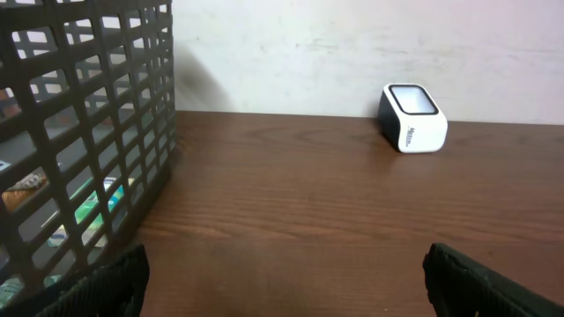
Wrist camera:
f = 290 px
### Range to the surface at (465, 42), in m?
Approximately 0.550 metres.

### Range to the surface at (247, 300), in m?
Approximately 0.251 metres.

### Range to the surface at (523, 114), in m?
Approximately 0.632 metres.

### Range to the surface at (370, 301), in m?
Approximately 0.256 metres.

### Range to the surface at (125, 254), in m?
Approximately 0.087 metres.

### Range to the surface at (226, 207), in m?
Approximately 0.351 metres.

